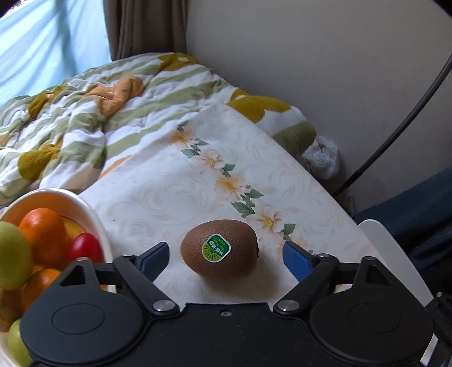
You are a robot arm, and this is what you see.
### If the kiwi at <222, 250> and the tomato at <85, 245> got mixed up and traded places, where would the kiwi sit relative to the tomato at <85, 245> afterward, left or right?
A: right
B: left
B

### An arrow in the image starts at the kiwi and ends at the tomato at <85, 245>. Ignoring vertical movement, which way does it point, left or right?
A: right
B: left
B

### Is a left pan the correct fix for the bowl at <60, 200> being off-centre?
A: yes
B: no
A

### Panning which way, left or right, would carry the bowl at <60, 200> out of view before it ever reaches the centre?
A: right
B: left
A

